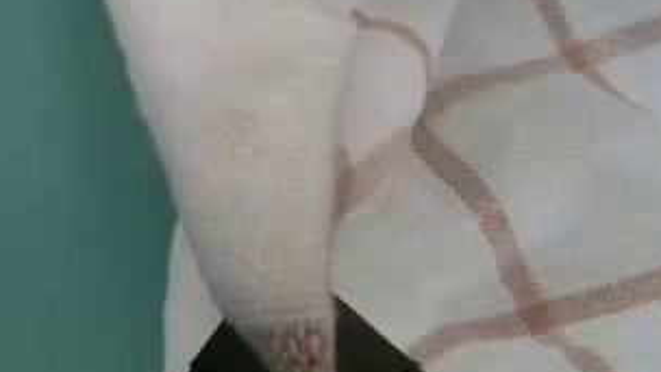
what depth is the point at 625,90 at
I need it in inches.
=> 8.2
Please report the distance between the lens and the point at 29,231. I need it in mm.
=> 192
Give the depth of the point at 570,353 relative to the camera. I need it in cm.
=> 19.5
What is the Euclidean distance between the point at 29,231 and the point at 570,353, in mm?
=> 150
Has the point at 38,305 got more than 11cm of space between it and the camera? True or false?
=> True.
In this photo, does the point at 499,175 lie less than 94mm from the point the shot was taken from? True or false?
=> False.
